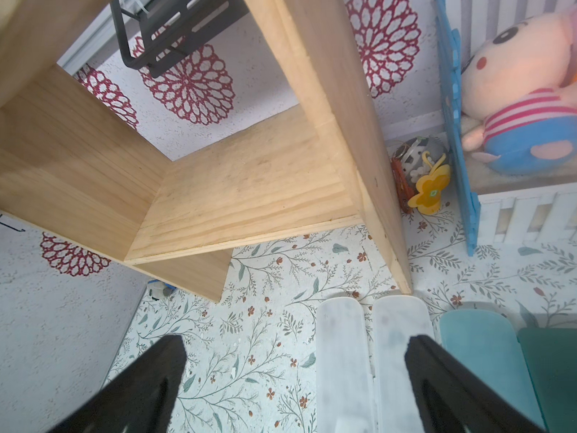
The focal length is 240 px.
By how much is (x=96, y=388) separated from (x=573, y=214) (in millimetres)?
1003

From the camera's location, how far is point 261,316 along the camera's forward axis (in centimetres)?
46.2

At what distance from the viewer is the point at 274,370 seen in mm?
398

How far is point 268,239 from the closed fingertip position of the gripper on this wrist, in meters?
0.17

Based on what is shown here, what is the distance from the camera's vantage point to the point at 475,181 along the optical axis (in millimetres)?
315

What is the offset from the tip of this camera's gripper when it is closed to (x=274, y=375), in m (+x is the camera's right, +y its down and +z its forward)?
(-0.026, 0.189, 0.299)

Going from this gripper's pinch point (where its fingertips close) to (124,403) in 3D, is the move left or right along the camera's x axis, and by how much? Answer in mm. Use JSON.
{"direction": "left", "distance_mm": 49}

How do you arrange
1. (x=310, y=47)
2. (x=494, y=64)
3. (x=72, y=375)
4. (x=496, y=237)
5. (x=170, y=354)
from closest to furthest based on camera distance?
(x=170, y=354)
(x=310, y=47)
(x=494, y=64)
(x=496, y=237)
(x=72, y=375)

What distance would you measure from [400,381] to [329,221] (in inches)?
9.28

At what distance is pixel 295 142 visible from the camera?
30.4 centimetres

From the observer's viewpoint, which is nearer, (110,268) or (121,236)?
(121,236)

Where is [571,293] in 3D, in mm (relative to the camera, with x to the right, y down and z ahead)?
(321, 82, 267)

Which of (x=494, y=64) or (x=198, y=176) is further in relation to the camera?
(x=198, y=176)

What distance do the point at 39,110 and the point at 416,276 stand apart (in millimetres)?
563

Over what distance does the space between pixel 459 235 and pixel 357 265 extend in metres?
0.16

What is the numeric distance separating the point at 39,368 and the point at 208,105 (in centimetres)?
68.7

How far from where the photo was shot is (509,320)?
0.27m

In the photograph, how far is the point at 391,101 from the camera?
1.581 ft

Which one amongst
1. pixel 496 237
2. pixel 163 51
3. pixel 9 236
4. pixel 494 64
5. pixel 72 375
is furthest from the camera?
pixel 72 375

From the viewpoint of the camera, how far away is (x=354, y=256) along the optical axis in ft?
1.40

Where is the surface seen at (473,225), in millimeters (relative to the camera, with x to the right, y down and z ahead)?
(218, 10, 279)

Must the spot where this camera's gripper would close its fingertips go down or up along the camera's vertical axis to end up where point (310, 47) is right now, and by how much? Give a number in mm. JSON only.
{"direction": "up", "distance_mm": 124}

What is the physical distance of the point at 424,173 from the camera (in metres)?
0.36

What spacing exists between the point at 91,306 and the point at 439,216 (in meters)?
0.86

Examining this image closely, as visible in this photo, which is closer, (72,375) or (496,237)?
(496,237)

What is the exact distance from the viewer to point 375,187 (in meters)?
0.22

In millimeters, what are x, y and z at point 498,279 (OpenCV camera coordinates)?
(272, 76, 305)
